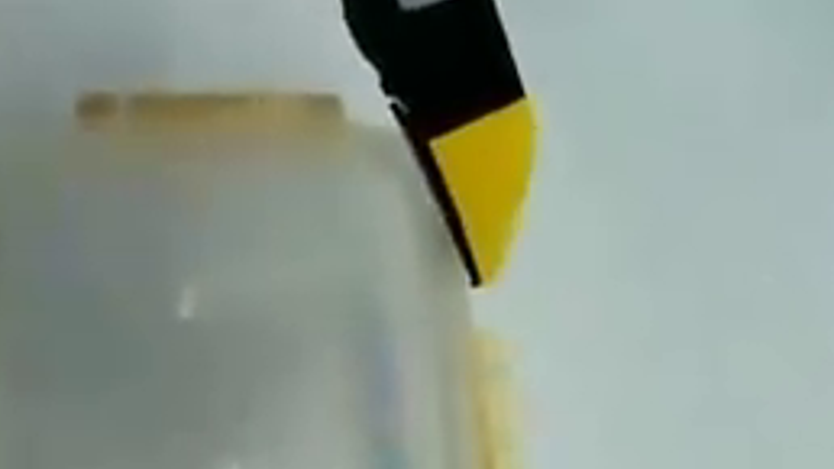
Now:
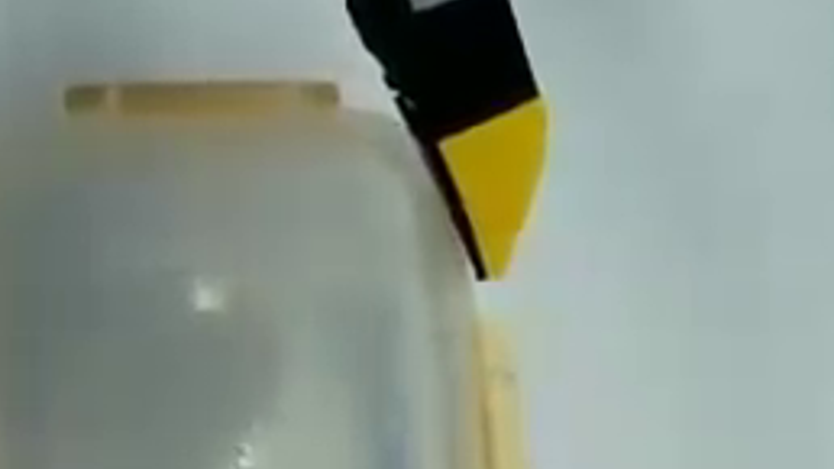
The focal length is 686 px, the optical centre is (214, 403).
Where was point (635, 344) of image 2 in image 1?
hidden
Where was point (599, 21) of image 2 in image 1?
out of view
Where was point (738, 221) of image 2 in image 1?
out of view
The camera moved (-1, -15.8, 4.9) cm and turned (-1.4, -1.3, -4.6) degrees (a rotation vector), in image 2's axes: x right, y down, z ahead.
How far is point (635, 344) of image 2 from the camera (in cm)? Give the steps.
In image 1: hidden, so can't triangulate
Depth ≈ 20.5 cm
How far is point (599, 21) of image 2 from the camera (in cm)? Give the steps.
In image 1: out of view, so can't triangulate
Depth ≈ 25.2 cm
